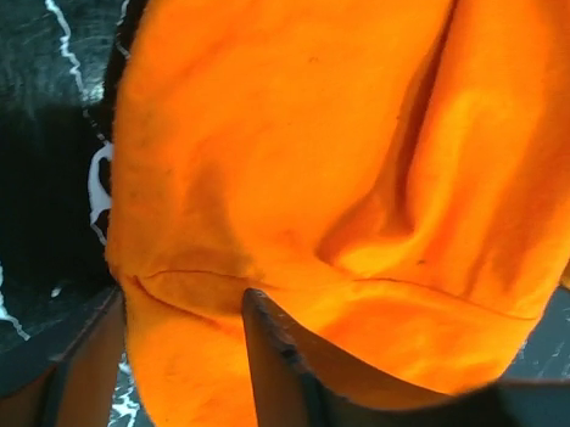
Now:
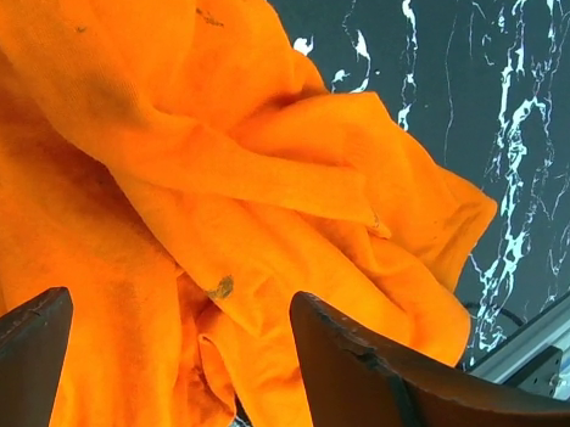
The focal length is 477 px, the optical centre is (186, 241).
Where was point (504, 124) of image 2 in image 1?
out of view
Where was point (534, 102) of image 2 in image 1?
out of view
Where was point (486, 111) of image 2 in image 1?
out of view
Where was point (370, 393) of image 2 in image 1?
on the gripper
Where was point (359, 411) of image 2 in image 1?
on the gripper
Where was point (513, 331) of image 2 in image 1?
out of view
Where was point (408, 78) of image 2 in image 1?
out of view
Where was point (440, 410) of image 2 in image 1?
on the gripper
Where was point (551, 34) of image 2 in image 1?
out of view
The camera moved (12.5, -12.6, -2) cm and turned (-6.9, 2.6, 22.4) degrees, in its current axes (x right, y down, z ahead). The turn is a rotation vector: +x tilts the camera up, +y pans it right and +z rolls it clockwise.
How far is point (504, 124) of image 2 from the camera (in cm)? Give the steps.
Same point in image 1: out of view, so can't triangulate
Depth ≈ 32.7 cm
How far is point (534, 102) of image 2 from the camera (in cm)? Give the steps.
Same point in image 1: out of view, so can't triangulate
Depth ≈ 33.8 cm
